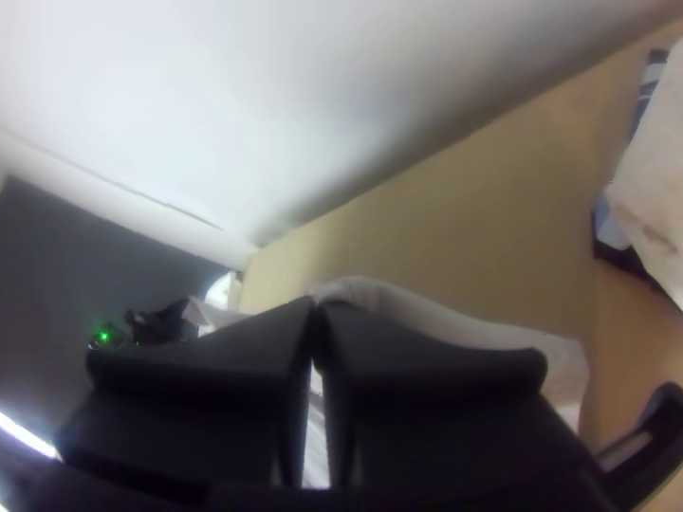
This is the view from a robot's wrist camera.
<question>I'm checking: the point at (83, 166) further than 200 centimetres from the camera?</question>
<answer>no</answer>
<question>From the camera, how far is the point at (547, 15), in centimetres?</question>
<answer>I'd say 33.1 centimetres.</answer>
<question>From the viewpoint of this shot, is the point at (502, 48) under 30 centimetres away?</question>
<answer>no</answer>
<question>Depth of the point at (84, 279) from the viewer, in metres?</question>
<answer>Approximately 1.366 metres.</answer>
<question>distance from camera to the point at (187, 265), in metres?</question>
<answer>Looks like 1.757 metres.</answer>
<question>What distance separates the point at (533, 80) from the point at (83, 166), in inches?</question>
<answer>That's roughly 57.5 inches.</answer>
